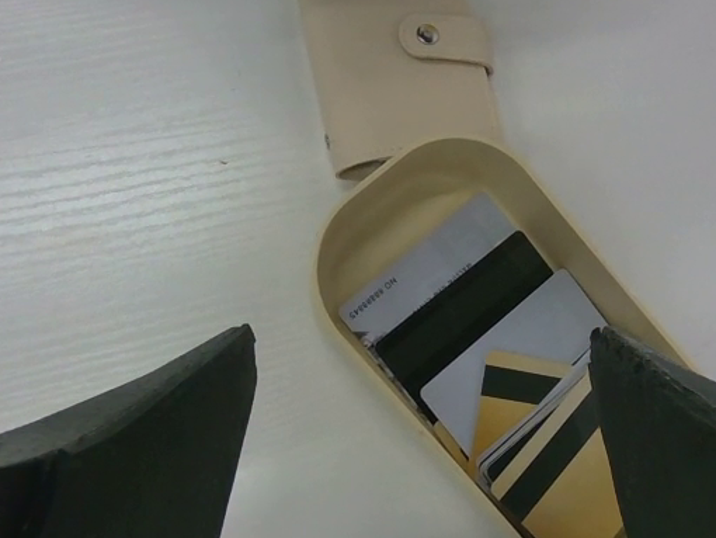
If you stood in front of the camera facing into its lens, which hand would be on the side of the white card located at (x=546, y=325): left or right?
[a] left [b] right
[a]
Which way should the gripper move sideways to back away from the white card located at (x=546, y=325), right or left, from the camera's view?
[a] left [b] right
[a]
